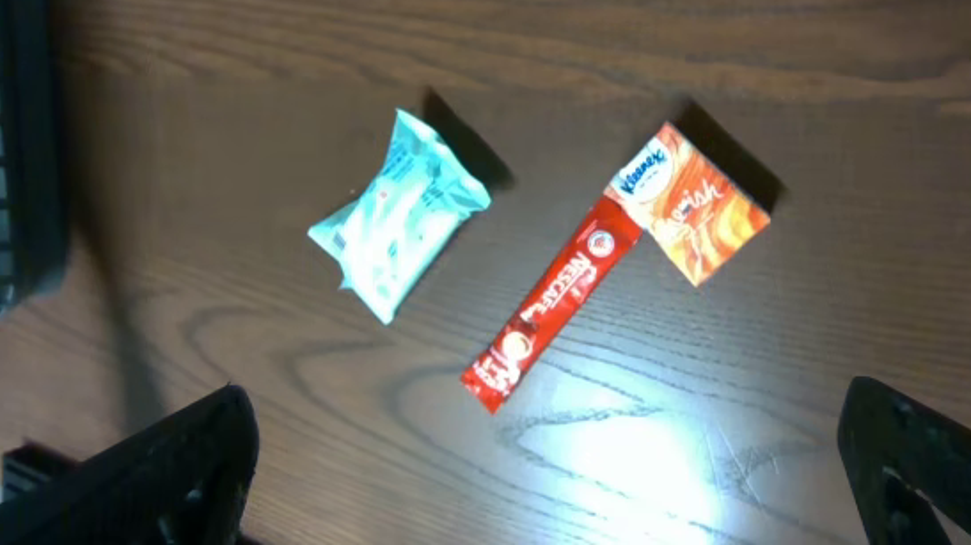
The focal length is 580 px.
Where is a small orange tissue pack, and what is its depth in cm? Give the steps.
Location: (675, 192)
Edge pixels: (638, 156), (733, 251)
Apparent span = √((733 - 638)² + (251 - 156)²) = 134 px
Physical span ≈ 6.8 cm
Depth = focal length × physical span / apparent span = 580 × 6.8 / 134 = 29.4 cm
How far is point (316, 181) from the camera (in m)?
0.424
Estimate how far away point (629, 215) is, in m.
0.306
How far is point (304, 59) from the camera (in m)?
0.420
